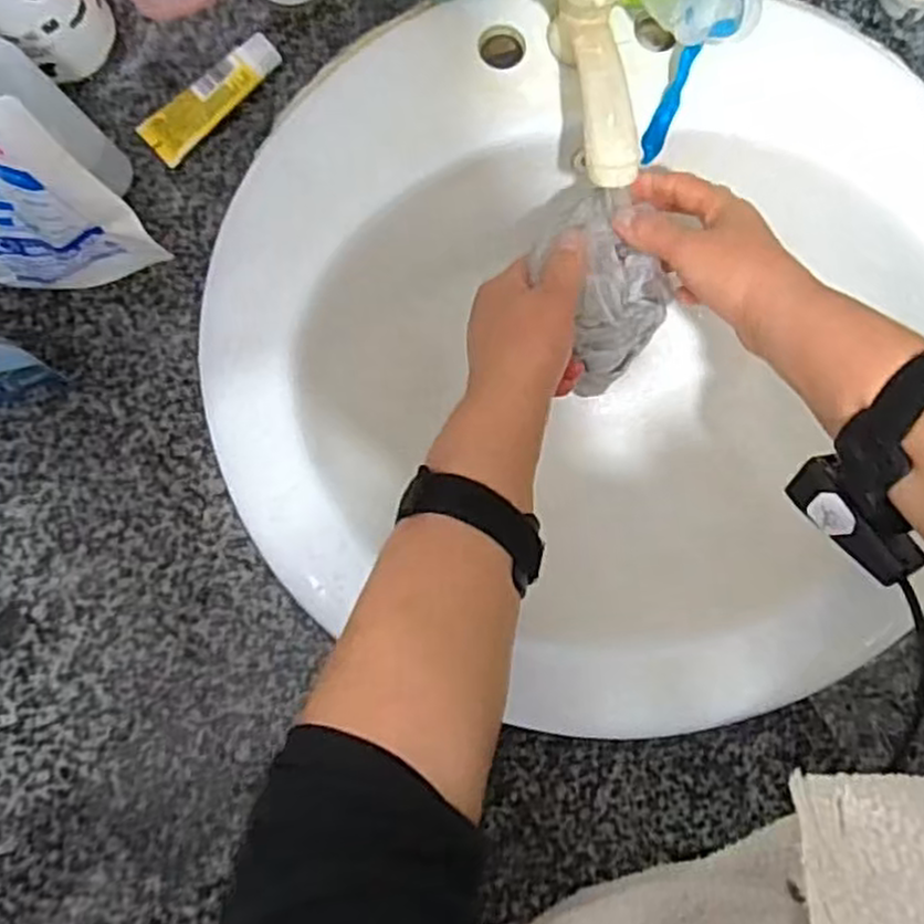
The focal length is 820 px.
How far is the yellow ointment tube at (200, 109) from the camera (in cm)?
49.0
